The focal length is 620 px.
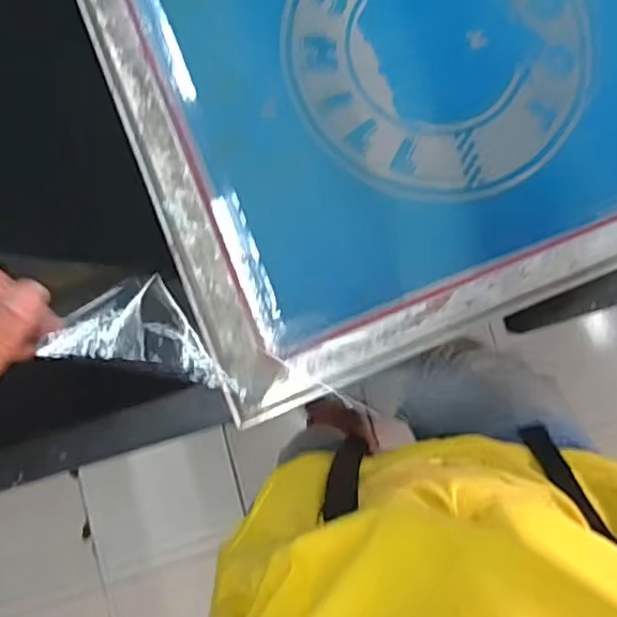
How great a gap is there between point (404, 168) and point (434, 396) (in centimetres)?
41.3

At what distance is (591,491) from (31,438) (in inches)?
17.35

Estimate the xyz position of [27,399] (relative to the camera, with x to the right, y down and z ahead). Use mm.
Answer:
(-210, 62, 501)

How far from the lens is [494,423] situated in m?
0.726

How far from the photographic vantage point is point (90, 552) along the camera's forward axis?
4.779 ft

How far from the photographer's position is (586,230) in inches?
19.14

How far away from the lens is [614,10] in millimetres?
489

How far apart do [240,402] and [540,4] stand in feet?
1.400

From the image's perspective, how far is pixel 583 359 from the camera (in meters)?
1.500

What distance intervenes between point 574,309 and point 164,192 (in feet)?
1.152

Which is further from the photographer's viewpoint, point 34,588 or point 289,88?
point 34,588

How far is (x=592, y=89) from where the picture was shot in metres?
0.505

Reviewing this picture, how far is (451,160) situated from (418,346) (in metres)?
0.160

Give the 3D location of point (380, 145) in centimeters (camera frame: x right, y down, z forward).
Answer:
(6.3, -14.3, 50.7)

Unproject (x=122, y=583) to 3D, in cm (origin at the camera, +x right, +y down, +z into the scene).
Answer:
(-38.4, 56.1, 145.6)

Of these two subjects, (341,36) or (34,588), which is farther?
(34,588)

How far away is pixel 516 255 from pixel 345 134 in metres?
0.175

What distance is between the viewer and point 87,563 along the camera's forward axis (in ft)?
4.770

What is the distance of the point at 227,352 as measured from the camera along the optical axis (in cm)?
49.3

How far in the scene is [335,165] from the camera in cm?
50.5
